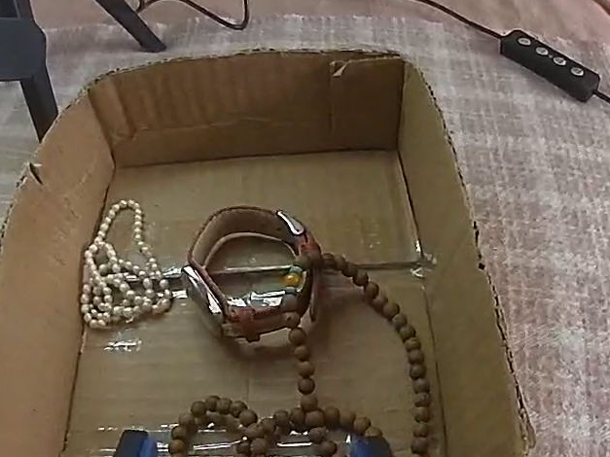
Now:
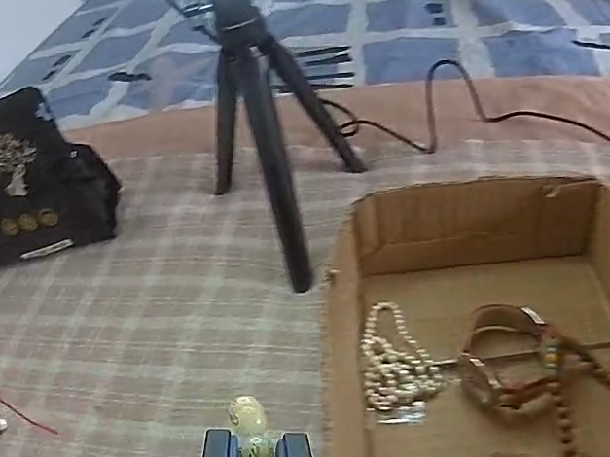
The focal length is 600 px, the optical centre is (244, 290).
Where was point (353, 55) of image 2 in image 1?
out of view
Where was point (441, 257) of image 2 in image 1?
[205, 147]
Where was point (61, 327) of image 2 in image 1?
out of view
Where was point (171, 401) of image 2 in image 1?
out of view
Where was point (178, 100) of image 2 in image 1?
out of view
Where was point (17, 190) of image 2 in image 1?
out of view
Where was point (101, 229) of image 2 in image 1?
out of view
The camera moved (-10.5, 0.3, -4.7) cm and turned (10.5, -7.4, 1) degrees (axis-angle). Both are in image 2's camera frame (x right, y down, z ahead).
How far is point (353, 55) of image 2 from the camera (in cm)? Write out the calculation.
In image 1: out of view, so can't triangulate
Depth by eye ≈ 64.3 cm
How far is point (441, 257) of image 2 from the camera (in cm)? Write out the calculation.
In image 1: (205, 147)
Lens distortion: too large to triangulate
Depth by eye ≈ 36.3 cm
